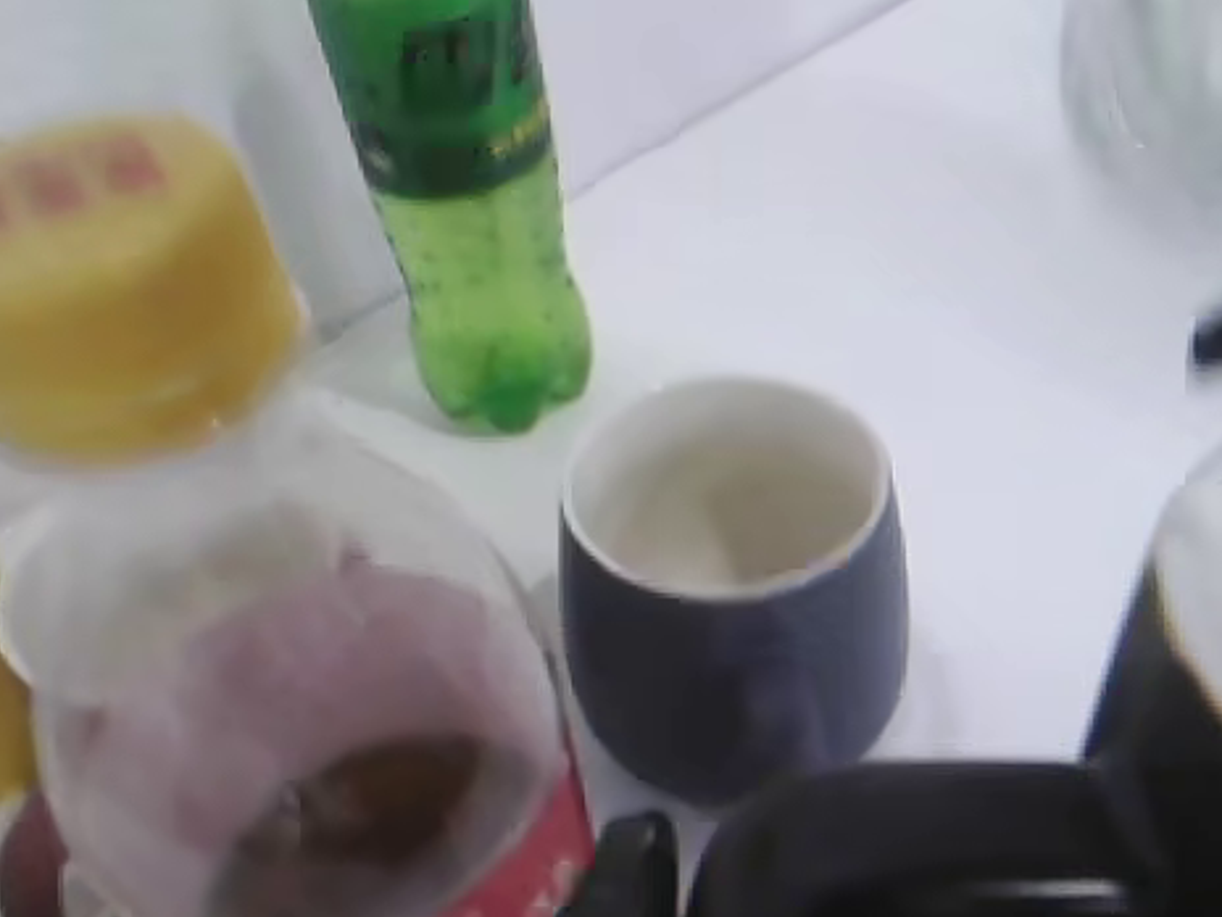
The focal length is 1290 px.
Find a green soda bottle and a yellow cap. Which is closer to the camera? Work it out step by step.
Green soda bottle: pixel (435, 72), depth ≈ 34.8 cm
Yellow cap: pixel (90, 270), depth ≈ 10.8 cm
Comparison: 10.8 < 34.8
Closer to the camera: yellow cap
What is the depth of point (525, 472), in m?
0.433
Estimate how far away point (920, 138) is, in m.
0.558
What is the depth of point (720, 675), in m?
0.275
